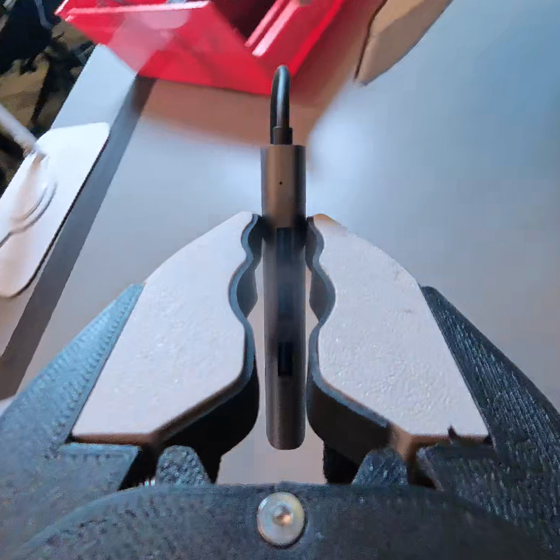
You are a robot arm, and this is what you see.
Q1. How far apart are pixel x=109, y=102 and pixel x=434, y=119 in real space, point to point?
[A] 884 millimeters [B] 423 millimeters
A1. B

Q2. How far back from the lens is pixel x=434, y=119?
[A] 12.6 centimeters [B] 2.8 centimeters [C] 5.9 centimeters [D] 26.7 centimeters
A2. D

